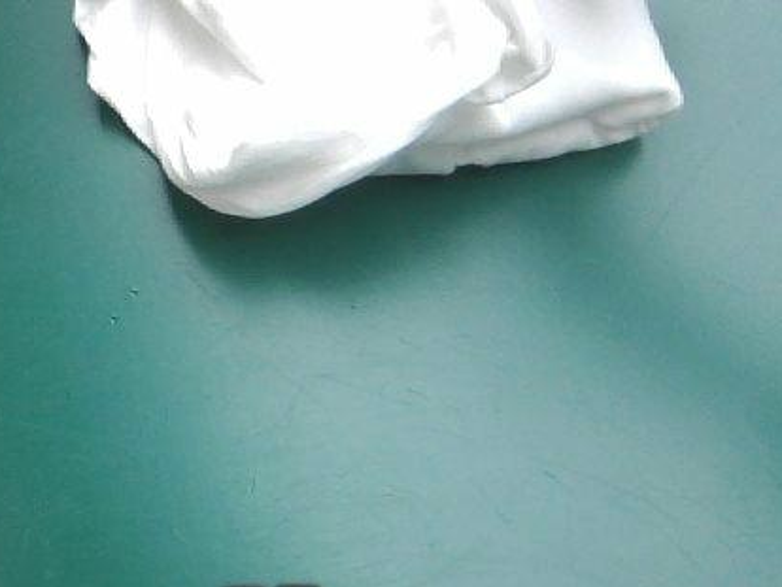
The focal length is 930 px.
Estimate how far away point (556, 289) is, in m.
0.37
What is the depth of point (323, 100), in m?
0.37
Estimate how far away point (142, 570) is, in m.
0.35
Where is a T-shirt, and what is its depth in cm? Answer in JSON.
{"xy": [371, 83], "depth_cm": 37.2}
